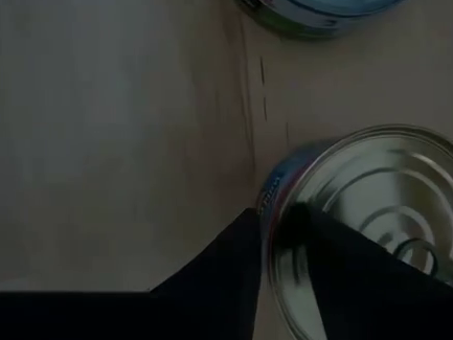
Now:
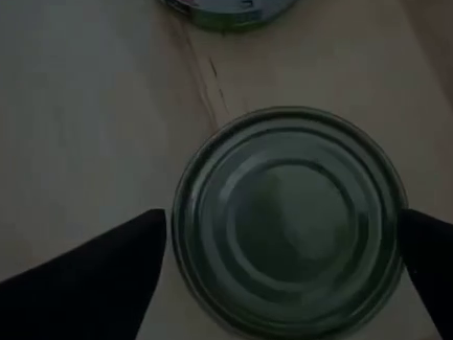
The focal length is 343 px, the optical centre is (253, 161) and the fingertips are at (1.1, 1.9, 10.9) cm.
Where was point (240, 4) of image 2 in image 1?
[323, 22]
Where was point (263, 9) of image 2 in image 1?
[336, 30]
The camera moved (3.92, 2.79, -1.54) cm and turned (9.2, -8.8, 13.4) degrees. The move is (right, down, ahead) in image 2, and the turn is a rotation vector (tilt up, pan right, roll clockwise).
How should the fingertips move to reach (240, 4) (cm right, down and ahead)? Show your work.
Same point in image 1: (323, 22)
Lens distortion: small
Without the rotation = (323, 22) rotated by (-9.2, 8.8, -13.4) degrees = (346, 61)
Parallax in x = 346 - 240 = 106 px
Pixels from centre = 346 - 253 = 93 px
Depth = (focal length * move right - pixels from centre * move ahead) / parallax = (343 * 3.92 - 93 * (-1.54)) / 106 = (1344.56 - (-143.22)) / 106 = 1487.78 / 106 = 14.0 cm
Right of the camera = (x - centre x) * depth / focal length = (240 - 253) * 14.0 / 343 = -0.5 cm
Down from the camera = (y - centre y) * depth / focal length = (4 - 161) * 14.0 / 343 = -6.4 cm
From the fingertips = (right, down, depth) - fingertips = (-0.5, -6.4, 14.0) - (1.1, 1.9, 10.9) = (-1.6, -8.3, 3.1) cm
If I closed now, would that point be between the fingertips? no
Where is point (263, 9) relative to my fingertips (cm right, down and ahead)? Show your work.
Same point in image 1: (336, 30)
Lens distortion: small
Without the rotation = (336, 30) rotated by (-9.2, 8.8, -13.4) degrees = (361, 64)
Parallax in x = 361 - 263 = 98 px
Pixels from centre = 361 - 253 = 108 px
Depth = (focal length * move right - pixels from centre * move ahead) / parallax = (343 * 3.92 - 108 * (-1.54)) / 98 = (1344.56 - (-166.32)) / 98 = 1510.88 / 98 = 15.4 cm
Right of the camera = (x - centre x) * depth / focal length = (263 - 253) * 15.4 / 343 = 0.4 cm
Down from the camera = (y - centre y) * depth / focal length = (9 - 161) * 15.4 / 343 = -6.8 cm
From the fingertips = (right, down, depth) - fingertips = (0.4, -6.8, 15.4) - (1.1, 1.9, 10.9) = (-0.7, -8.7, 4.5) cm
If I closed now, would that point be between the fingertips? no
